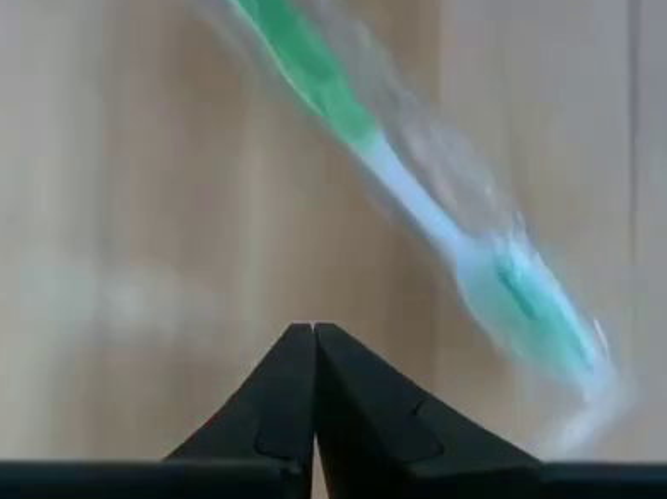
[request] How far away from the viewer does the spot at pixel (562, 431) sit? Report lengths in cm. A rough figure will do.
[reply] 13 centimetres
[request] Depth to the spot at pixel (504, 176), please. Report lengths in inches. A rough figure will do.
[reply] 5 inches
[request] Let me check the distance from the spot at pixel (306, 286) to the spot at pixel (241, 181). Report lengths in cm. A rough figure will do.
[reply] 3 centimetres
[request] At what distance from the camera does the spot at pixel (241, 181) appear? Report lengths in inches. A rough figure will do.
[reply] 5 inches
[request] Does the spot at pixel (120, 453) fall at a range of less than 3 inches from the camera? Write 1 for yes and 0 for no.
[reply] 0
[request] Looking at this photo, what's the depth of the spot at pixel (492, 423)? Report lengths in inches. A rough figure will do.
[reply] 5 inches
